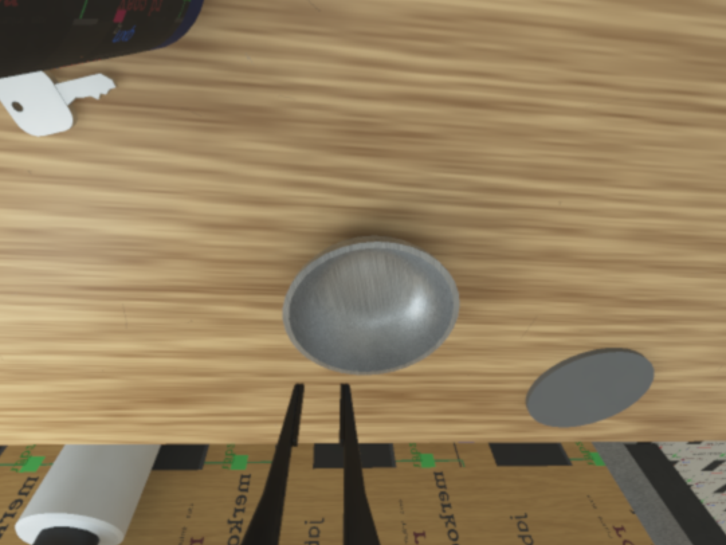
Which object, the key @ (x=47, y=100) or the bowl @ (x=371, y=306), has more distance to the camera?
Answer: The bowl is the farther one.
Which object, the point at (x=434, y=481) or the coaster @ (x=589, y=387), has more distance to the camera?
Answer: The point at (x=434, y=481) is the farther one.
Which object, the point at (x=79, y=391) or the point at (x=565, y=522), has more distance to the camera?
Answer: The point at (x=565, y=522) is the farther one.
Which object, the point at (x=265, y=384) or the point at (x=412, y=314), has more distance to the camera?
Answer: The point at (x=265, y=384) is the farther one.
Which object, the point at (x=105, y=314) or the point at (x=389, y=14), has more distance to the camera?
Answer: The point at (x=105, y=314) is the farther one.
